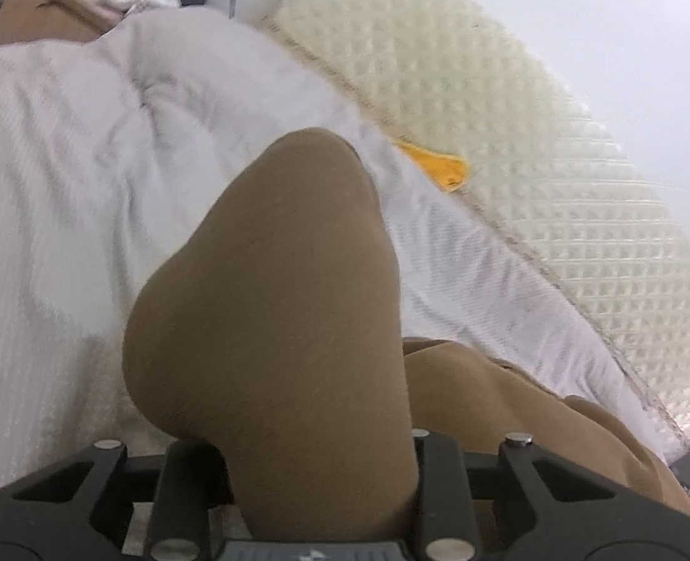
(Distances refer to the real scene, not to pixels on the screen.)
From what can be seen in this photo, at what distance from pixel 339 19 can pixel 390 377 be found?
113.1 cm

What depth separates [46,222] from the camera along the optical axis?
11.85 inches

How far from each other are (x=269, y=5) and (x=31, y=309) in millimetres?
1123

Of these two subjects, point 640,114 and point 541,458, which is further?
point 640,114

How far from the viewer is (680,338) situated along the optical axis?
1.125 m

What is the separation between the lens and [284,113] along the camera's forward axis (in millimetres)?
734

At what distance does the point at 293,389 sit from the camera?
0.264ft

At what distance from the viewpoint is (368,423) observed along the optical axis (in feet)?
0.267

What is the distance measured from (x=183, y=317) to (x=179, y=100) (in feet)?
2.163

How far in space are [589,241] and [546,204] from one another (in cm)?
15.6

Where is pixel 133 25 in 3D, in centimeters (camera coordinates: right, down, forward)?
(-36.3, -45.8, 68.1)

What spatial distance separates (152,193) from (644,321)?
125.9cm

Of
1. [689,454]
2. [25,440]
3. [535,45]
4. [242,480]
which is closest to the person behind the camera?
[242,480]

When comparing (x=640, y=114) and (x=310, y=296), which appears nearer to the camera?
(x=310, y=296)

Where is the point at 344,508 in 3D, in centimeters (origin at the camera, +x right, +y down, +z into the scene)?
(0.0, 4.0, 7.6)

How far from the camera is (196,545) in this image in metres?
0.060

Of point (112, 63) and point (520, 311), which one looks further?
point (520, 311)

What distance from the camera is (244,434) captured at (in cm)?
8.1

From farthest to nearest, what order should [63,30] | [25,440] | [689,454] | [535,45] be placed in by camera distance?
[689,454], [535,45], [63,30], [25,440]

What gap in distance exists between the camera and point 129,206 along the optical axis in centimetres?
38.8

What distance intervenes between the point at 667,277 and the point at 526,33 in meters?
0.752

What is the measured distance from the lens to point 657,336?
113.0 cm

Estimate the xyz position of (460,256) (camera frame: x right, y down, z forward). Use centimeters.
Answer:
(20.0, -4.4, 80.2)
